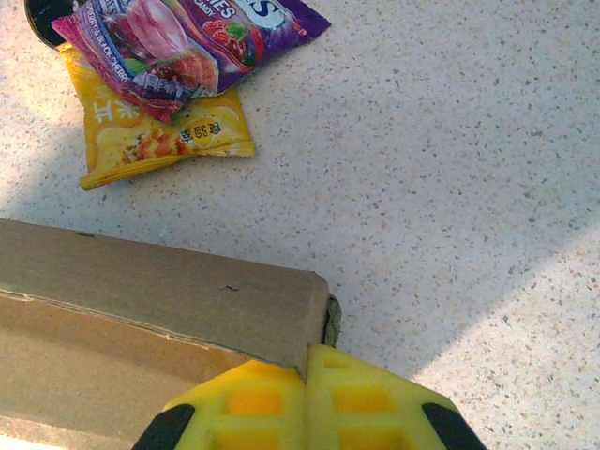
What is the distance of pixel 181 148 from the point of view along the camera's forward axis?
0.901 feet

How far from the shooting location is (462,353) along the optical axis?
0.24m

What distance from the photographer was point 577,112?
248 millimetres

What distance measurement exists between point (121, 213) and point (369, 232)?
0.660ft

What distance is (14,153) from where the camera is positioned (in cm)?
33.2

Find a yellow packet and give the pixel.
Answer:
(159, 136)

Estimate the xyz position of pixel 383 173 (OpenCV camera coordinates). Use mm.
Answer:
(60, -40, 266)

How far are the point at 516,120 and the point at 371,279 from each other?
15.1 cm

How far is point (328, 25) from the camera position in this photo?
293 millimetres

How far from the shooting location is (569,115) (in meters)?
0.25

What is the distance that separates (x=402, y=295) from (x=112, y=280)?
0.19m

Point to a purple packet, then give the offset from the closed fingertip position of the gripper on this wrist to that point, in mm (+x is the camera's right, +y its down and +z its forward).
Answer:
[179, 43], offset (-89, -167, 168)

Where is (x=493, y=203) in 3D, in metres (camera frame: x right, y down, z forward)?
(0.131, -0.017, 0.248)

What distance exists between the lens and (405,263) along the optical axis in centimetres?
25.2

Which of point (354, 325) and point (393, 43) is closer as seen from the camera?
point (354, 325)

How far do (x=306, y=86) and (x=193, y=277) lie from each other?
224 mm

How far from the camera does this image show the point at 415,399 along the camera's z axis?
6.4 centimetres

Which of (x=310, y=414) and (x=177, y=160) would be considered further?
(x=177, y=160)

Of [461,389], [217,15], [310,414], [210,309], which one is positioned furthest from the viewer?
[217,15]
